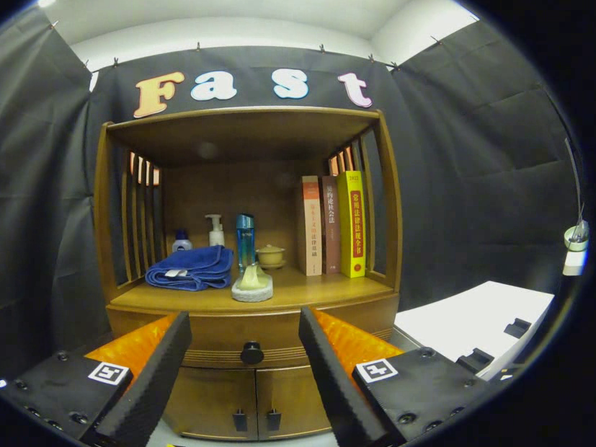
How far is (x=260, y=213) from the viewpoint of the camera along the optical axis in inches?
28.71

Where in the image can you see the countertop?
(323, 290)

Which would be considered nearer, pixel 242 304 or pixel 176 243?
pixel 242 304

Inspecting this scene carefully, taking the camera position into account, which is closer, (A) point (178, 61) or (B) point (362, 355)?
(B) point (362, 355)

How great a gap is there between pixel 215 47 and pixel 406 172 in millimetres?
1377

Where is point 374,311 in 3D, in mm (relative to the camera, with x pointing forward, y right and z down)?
(401, 152, 185)

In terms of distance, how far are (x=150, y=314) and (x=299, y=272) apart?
1.281 feet

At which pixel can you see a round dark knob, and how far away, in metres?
(251,352), 0.327 metres

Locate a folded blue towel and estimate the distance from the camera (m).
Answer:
[193,267], 0.462 m

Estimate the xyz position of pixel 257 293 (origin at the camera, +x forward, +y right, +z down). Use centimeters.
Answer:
(39.3, -6.6, 14.0)

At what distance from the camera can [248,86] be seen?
1.025 meters

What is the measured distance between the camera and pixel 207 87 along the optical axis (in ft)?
3.191

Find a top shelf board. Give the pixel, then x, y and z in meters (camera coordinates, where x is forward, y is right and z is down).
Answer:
(244, 120), at (0.418, -0.095, -0.236)

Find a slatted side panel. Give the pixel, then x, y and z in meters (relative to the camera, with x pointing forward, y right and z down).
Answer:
(139, 219), at (0.487, -0.386, -0.011)

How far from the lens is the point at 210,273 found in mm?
458

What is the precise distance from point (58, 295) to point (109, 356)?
3.351 feet

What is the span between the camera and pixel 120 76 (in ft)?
2.684

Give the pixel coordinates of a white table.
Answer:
(478, 323)

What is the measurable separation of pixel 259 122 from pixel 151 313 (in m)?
0.467

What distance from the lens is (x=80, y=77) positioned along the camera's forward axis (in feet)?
2.087

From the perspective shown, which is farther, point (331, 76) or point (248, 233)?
point (331, 76)

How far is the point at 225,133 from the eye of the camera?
0.472 meters

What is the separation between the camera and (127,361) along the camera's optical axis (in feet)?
0.214
